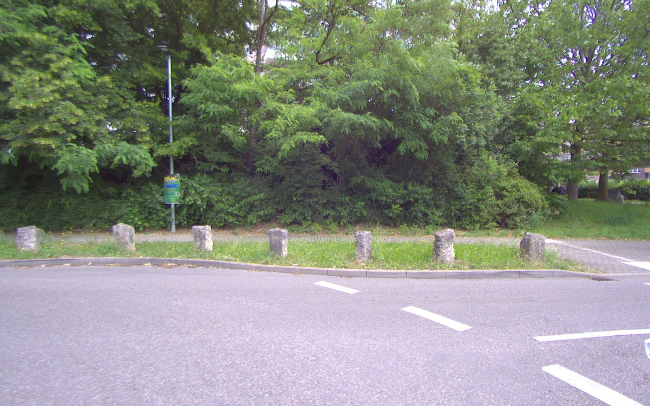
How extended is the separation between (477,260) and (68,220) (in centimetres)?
1262

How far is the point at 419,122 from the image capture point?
11.2 m

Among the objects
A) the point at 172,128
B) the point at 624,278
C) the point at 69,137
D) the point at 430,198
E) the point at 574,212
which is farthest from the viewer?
the point at 574,212

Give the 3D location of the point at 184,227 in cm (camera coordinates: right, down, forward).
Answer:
(-481, 82, 1195)

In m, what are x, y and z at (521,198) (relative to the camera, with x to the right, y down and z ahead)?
(7.59, -0.18, 13.59)

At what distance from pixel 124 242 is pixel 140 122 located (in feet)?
14.5

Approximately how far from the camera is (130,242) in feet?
29.4

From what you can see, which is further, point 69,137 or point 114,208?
point 114,208

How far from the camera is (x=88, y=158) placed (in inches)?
378

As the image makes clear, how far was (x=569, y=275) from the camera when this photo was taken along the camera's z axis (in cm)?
694

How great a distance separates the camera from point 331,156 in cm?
1701

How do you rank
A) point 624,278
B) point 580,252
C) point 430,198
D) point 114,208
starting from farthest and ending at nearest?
1. point 430,198
2. point 114,208
3. point 580,252
4. point 624,278

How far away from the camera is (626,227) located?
44.3 ft

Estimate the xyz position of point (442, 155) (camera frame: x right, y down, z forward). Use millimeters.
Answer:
(4469, -1756, 13349)

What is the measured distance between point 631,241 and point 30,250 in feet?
55.2

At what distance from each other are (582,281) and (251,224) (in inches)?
379

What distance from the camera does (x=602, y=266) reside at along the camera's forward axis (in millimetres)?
7741

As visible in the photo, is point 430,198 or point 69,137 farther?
point 430,198

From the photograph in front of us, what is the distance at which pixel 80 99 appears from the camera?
1009 cm

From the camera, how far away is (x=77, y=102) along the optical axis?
10158 mm

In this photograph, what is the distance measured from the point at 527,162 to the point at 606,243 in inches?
191

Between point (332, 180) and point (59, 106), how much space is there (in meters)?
10.5

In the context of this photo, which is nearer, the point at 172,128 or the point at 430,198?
the point at 172,128
